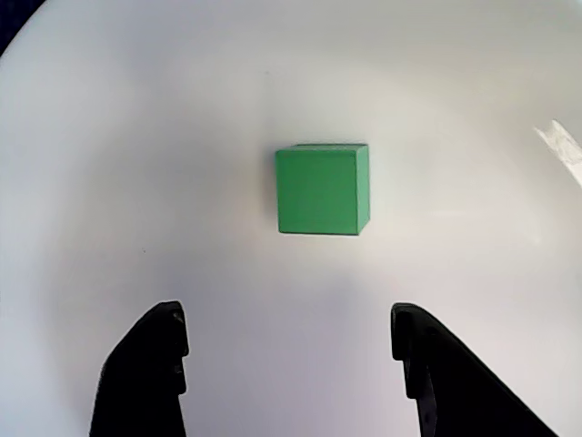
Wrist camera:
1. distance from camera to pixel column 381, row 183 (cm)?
15.2 centimetres
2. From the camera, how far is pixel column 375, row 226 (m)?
0.155 metres
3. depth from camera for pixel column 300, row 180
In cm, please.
13.0 centimetres
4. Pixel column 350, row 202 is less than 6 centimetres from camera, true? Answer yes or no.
no
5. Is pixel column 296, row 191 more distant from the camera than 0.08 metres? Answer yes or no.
yes
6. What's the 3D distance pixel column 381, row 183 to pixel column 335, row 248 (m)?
0.026 metres
